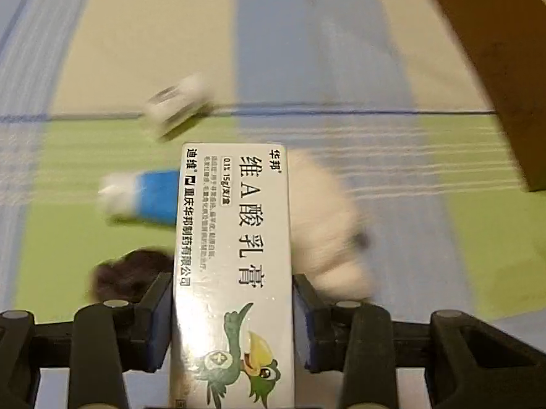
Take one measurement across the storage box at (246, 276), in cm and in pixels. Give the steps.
Actual span ≈ 3.7 cm
Opposite edges: (174, 276), (290, 276)
Span in the image = 290 − 174 = 116 px
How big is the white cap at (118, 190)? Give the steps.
Actual span ≈ 2.8 cm
Opposite edges: (117, 216), (119, 172)
Span in the image = √((119 − 117)² + (216 − 172)²) = 44 px
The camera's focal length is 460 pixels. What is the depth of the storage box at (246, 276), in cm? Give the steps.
Depth = focal length × actual span ÷ span in the image = 460 × 3.7 ÷ 116 = 14.7 cm
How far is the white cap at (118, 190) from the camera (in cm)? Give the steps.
Depth = focal length × actual span ÷ span in the image = 460 × 2.8 ÷ 44 = 29.3 cm
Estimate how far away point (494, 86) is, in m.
0.347
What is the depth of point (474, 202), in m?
0.307
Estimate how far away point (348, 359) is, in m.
0.076
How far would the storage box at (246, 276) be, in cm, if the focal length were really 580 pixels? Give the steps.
Depth = focal length × actual span ÷ span in the image = 580 × 3.7 ÷ 116 = 18.5 cm
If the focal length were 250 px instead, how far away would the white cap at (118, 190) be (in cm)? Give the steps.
Depth = focal length × actual span ÷ span in the image = 250 × 2.8 ÷ 44 = 15.9 cm
